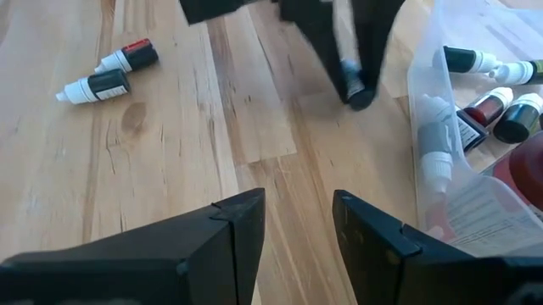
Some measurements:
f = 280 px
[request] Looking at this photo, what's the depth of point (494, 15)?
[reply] 27.8 cm
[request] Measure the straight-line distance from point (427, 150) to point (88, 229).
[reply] 20.9 cm
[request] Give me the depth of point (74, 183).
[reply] 17.3 cm
